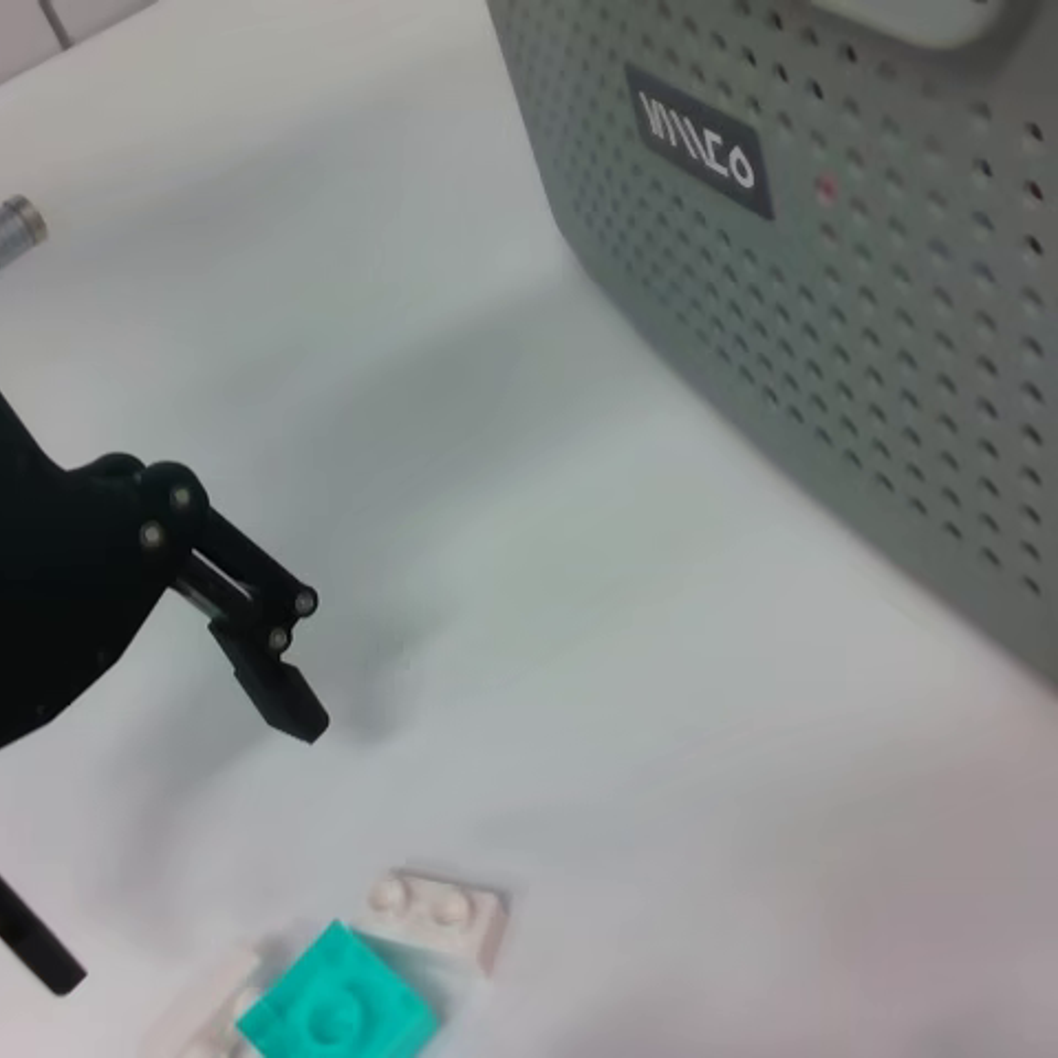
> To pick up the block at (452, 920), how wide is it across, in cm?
1.5 cm
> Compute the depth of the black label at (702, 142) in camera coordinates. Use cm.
29.0 cm
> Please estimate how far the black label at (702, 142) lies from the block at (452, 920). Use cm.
17.8 cm
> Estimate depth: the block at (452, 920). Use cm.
29.5 cm
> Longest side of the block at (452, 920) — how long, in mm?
32 mm
